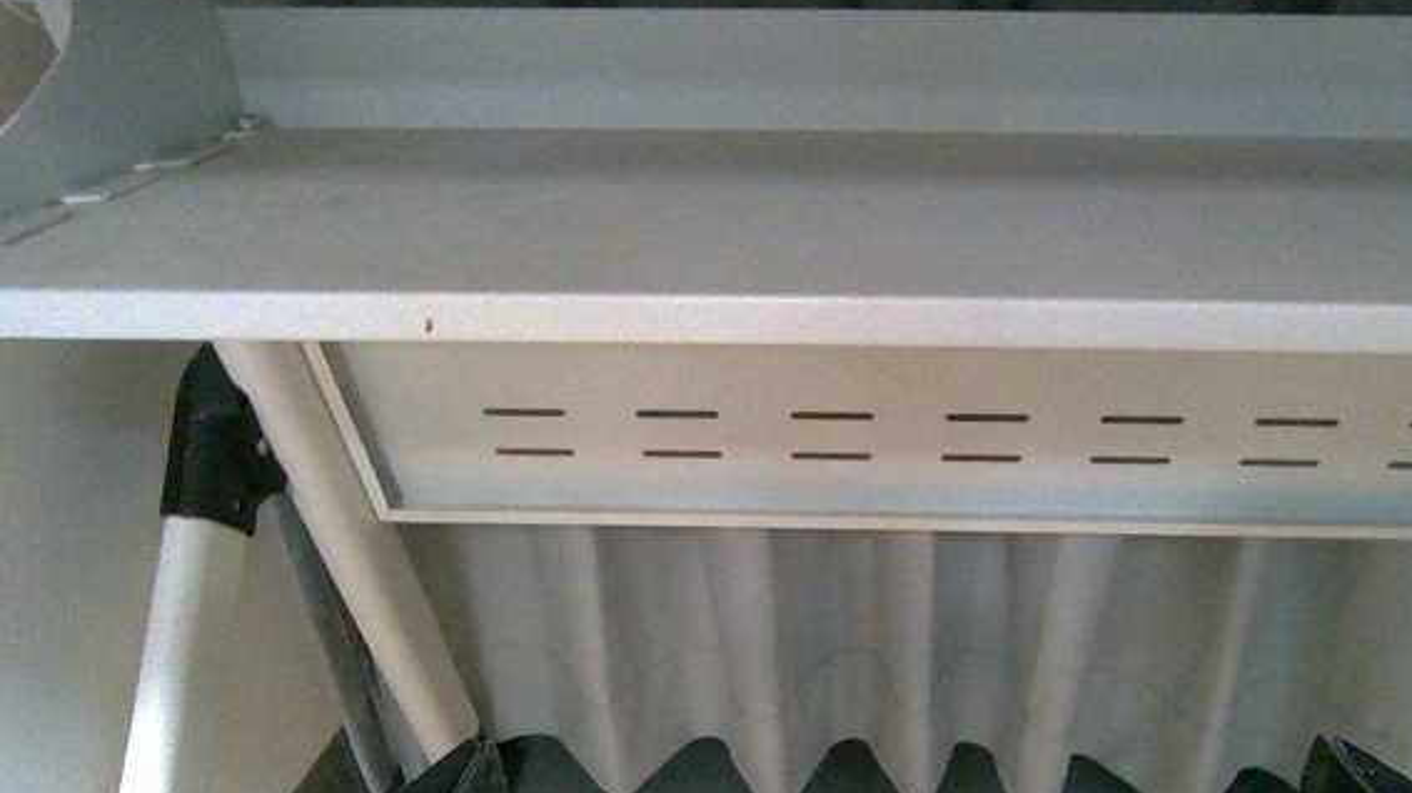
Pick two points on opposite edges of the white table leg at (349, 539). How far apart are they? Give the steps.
True size ≈ 3.9 cm
Endpoints: (321, 554), (383, 523)
Size in pixels = sqrt((383 - 321)^2 + (554 - 523)^2) = 69 px
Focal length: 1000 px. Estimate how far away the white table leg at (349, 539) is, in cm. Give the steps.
Depth = focal length * true size / size in pixels = 1000 * 3.9 / 69 = 56.5 cm
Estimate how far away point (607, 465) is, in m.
0.618
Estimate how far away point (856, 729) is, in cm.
81.0
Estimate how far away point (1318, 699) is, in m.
0.738
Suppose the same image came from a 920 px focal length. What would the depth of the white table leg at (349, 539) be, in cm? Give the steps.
Depth = focal length * true size / size in pixels = 920 * 3.9 / 69 = 52.0 cm
